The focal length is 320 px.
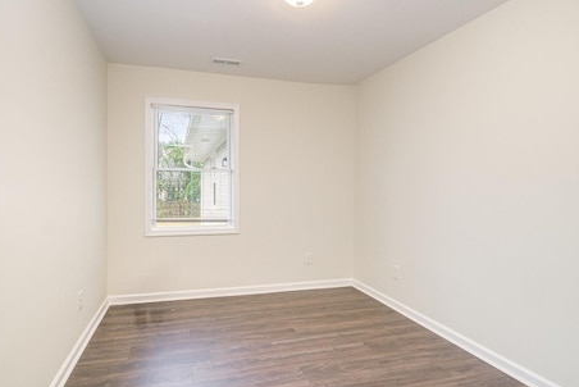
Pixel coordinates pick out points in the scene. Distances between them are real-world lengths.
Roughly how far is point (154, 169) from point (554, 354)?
3.63m

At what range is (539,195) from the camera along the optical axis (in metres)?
2.09

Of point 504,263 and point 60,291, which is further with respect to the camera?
point 504,263

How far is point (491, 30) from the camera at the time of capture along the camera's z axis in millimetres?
2374

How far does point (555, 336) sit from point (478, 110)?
1.56 meters

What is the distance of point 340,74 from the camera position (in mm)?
3674

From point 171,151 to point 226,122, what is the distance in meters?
0.72

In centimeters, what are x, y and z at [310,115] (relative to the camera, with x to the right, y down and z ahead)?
(24, -96, 391)

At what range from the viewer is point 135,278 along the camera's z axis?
3.30 m

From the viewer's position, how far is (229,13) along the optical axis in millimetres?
2326

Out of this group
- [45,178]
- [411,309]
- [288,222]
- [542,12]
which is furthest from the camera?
[288,222]

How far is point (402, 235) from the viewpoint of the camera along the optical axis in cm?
326

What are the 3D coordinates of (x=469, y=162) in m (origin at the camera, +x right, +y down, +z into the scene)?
(1.39, -0.25, 2.55)

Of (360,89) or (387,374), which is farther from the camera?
(360,89)

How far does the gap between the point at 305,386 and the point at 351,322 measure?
3.55 feet

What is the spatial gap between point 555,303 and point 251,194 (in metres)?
2.74

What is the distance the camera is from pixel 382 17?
2.45m

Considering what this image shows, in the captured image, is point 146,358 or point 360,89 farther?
point 360,89

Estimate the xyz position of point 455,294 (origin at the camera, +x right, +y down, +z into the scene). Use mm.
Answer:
(1330, 811, 2653)

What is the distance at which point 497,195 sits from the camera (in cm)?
234

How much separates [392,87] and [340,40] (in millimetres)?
897

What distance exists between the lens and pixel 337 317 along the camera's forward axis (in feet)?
10.1

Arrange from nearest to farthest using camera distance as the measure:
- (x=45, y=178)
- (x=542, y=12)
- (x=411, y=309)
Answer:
(x=45, y=178)
(x=542, y=12)
(x=411, y=309)
